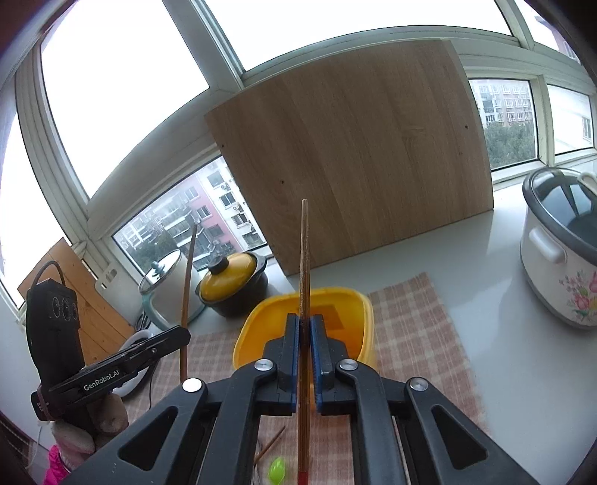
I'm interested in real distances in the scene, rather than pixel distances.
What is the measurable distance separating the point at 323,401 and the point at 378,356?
274 millimetres

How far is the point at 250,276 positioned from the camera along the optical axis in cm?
47.3

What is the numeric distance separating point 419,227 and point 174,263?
0.590 meters

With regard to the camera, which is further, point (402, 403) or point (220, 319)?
point (220, 319)

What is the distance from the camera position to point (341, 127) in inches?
14.54

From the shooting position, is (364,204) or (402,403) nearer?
(402,403)

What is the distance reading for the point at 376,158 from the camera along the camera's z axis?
39.2cm

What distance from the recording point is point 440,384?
0.732ft

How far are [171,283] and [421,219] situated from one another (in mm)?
604

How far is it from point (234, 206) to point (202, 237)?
0.512 ft

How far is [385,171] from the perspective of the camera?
402 millimetres

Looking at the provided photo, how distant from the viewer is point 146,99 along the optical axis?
14.91 inches

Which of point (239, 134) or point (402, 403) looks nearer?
point (402, 403)

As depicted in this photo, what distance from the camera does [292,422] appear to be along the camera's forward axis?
0.876ft

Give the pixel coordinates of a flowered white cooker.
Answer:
(560, 257)

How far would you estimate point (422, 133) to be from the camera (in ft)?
1.153

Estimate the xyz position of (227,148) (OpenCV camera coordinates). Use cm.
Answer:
(-14.5, -22.2, 40.5)

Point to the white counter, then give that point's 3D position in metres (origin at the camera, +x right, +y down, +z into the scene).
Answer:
(485, 280), at (0.317, 0.036, 0.297)

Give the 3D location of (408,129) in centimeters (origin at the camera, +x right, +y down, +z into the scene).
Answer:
(20.7, -24.9, 35.3)
